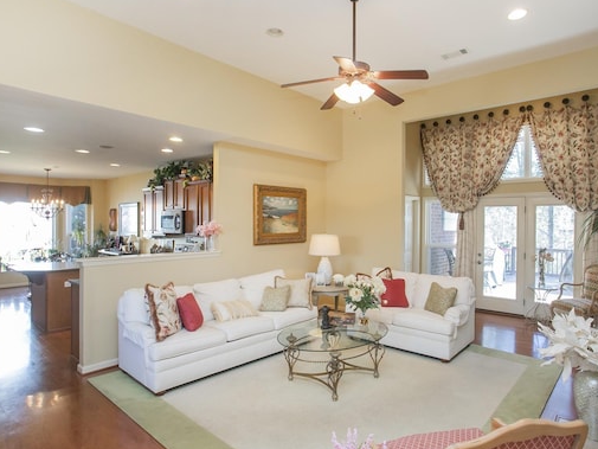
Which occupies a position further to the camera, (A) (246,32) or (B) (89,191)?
(B) (89,191)

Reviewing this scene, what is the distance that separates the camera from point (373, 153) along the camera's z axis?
619cm

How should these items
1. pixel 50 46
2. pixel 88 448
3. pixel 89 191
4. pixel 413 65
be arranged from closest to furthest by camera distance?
pixel 88 448 < pixel 50 46 < pixel 413 65 < pixel 89 191

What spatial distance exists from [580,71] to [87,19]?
18.1ft

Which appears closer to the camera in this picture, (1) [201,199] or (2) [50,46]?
(2) [50,46]

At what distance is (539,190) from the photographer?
5.68 metres

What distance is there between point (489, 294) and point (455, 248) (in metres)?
1.01

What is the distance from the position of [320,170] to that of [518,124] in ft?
11.3

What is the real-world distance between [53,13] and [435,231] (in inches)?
251

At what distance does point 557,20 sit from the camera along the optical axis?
11.6ft

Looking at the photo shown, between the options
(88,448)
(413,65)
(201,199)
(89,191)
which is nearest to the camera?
(88,448)

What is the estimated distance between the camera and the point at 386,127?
599 centimetres

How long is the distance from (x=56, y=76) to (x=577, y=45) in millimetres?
5591

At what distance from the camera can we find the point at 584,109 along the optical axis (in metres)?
5.11

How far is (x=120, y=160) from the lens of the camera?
719 centimetres

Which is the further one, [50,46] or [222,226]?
[222,226]

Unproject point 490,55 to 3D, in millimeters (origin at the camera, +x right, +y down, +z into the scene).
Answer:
(2406, -2120, 4335)

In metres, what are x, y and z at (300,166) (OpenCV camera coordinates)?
(0.04, -1.04, 6.47)

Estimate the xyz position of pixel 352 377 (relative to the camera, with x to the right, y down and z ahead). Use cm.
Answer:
(57, 160, 377)

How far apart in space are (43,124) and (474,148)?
6.38 meters

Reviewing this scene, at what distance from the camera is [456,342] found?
422cm

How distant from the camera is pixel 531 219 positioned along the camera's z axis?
5807mm

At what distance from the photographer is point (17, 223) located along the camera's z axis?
9.73 m
